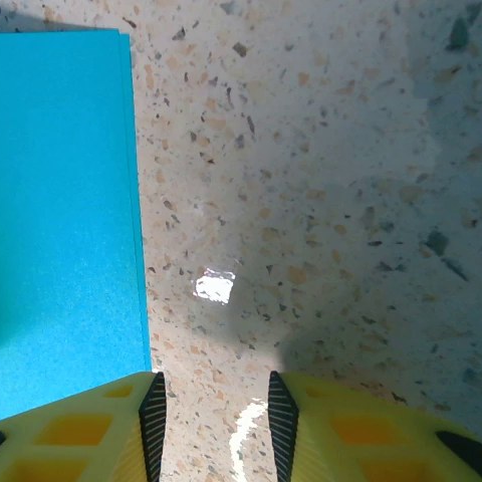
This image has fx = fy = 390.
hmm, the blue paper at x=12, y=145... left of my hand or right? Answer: Left!
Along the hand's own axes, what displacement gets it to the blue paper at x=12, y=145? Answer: Left by 5.8 cm, up by 4.9 cm, forward by 4.3 cm
